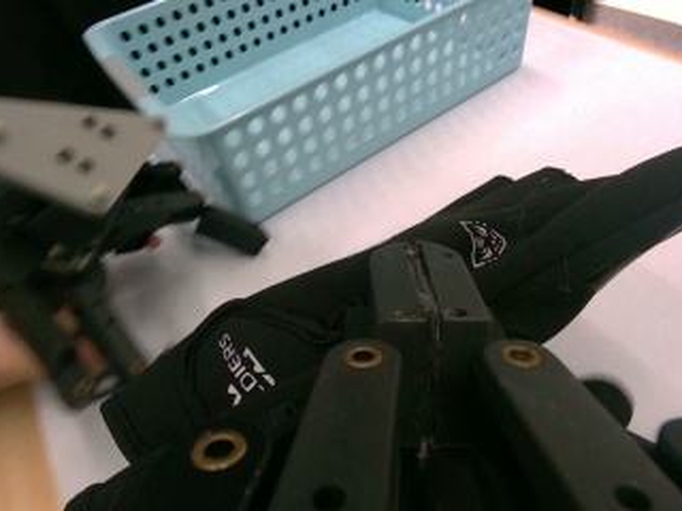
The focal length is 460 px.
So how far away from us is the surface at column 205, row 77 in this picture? Estimated at 43.2 centimeters.
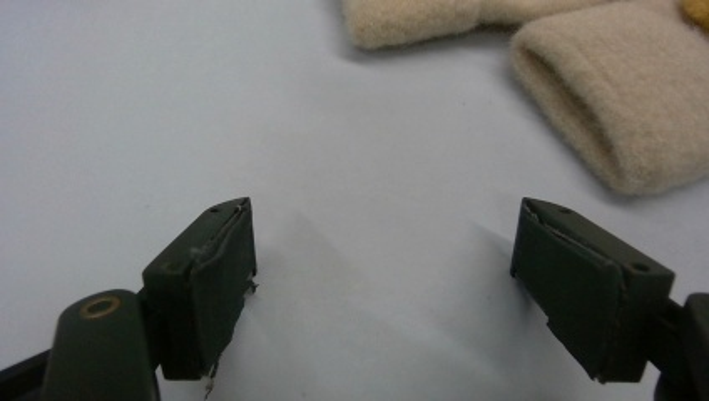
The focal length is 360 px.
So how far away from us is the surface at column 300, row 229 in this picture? Estimated at 11.6 centimeters.
